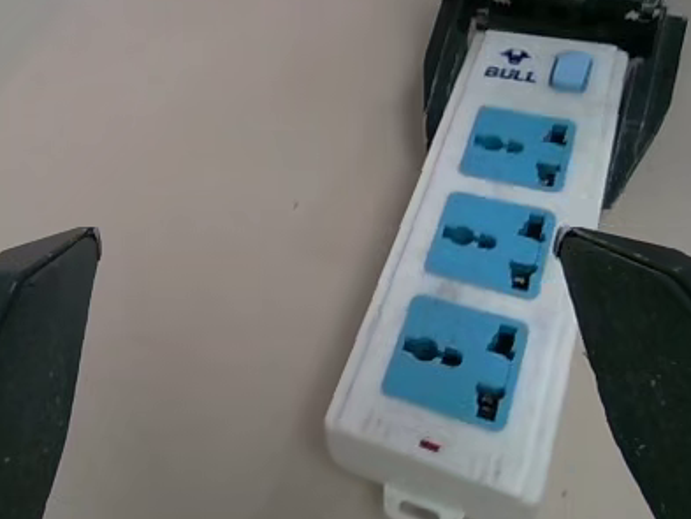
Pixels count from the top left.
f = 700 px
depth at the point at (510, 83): 24.5cm.
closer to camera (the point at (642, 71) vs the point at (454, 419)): The point at (454, 419).
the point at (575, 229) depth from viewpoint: 11.5cm.
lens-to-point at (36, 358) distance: 7.4cm.
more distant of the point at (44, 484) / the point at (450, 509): The point at (450, 509).
